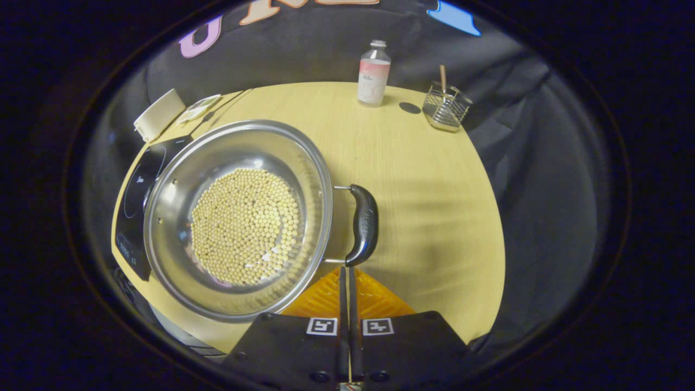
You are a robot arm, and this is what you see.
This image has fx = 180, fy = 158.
nearer of pixel column 209, row 248 and the bottle seen at column 373, row 73 ... Pixel column 209, row 248.
pixel column 430, row 168 observed depth ... 0.269 m.
pixel column 397, row 217 depth ... 0.225 m.
distant one of pixel column 446, row 185, pixel column 330, row 130 ... Pixel column 330, row 130.
foreground pick, pixel column 377, row 102 vs pixel column 419, row 191 ... Pixel column 419, row 191.
